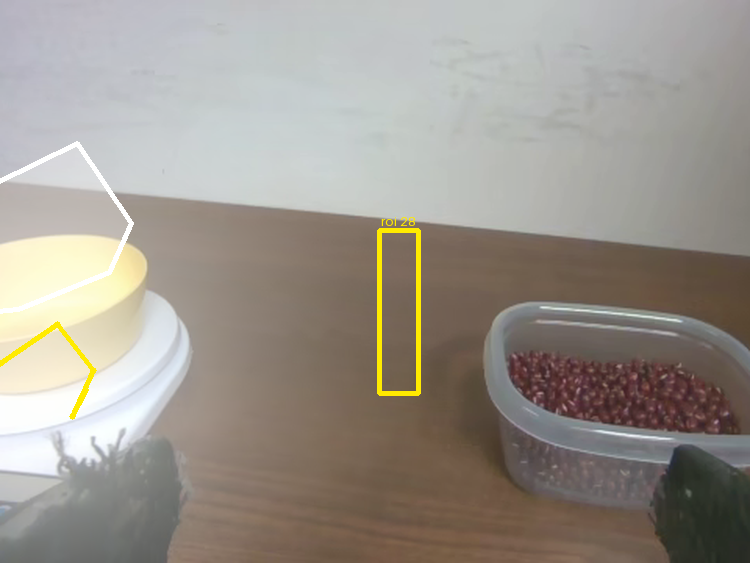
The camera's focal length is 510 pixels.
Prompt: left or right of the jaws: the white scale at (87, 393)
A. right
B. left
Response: B

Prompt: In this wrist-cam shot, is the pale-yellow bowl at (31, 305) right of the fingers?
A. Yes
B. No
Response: B

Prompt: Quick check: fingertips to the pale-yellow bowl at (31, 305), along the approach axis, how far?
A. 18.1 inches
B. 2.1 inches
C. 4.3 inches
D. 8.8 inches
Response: D

